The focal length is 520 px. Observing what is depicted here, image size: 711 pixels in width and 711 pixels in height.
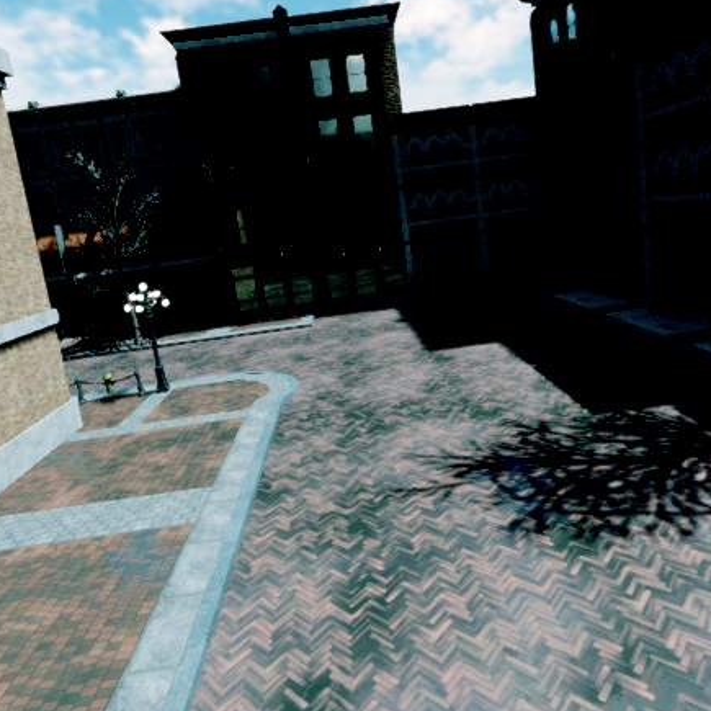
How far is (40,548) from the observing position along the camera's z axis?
963 centimetres

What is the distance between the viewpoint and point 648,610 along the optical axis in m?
6.63

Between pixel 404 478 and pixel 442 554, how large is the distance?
242 centimetres

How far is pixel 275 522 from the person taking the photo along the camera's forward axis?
960 cm

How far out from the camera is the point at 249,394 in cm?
1665

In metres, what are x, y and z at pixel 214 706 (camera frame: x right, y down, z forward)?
(-1.54, 3.81, 6.24)

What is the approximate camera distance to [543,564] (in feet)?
25.0

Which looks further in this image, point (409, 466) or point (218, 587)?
point (409, 466)

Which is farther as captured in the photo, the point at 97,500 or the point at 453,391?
the point at 453,391

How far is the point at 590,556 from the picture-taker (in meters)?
7.65

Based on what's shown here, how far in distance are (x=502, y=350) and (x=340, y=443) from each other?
25.7ft

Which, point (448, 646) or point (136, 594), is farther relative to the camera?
point (136, 594)

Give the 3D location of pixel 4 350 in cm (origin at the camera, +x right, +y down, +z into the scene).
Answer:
(-839, -18, 1263)

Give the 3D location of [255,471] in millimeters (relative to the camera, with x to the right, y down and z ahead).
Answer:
(-2058, 2342, 11240)

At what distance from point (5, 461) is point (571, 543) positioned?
11916 millimetres

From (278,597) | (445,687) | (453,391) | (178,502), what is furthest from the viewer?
(453,391)

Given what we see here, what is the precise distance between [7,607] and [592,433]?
10.7 meters

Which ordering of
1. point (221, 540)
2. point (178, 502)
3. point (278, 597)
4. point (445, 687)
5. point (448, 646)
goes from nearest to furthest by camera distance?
point (445, 687)
point (448, 646)
point (278, 597)
point (221, 540)
point (178, 502)

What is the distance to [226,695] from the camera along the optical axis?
6360mm

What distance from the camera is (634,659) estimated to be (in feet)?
19.8

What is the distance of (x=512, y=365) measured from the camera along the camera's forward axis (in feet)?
52.7

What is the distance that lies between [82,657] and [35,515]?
187 inches

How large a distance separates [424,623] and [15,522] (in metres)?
8.29
